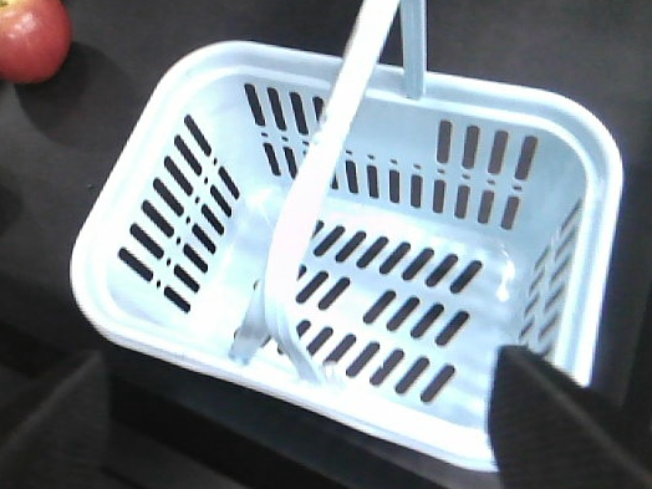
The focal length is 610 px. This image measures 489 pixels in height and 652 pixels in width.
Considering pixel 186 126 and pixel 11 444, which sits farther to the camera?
pixel 186 126

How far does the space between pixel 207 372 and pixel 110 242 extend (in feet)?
0.359

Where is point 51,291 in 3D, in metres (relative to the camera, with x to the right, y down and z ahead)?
(-0.236, 0.041, 0.526)

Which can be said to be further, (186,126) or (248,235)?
(248,235)

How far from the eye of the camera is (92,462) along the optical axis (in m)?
0.110

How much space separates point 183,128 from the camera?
409 millimetres

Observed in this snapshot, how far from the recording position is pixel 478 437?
10.85 inches

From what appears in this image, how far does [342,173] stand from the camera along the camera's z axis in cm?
47.1

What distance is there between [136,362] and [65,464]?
15.17 inches

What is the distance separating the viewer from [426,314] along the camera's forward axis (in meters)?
0.468

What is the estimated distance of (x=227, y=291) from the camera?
492mm

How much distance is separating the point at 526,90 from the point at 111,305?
26.1cm

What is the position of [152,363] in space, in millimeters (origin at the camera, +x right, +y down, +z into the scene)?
(-131, 90, 461)

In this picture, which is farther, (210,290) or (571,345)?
(210,290)

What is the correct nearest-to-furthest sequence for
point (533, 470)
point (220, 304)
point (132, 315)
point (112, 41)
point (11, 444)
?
point (11, 444), point (533, 470), point (132, 315), point (220, 304), point (112, 41)

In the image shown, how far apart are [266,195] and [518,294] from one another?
8.47 inches

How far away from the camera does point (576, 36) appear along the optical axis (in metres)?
0.553

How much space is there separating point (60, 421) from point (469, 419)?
1.234 feet

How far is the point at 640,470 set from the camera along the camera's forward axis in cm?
7.8

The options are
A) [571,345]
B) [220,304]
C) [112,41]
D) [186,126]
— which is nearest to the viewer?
[571,345]

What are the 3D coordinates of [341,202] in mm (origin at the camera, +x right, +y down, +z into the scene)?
(12, -35, 513)

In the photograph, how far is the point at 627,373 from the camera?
43.0 cm

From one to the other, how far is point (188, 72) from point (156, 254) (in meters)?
0.154
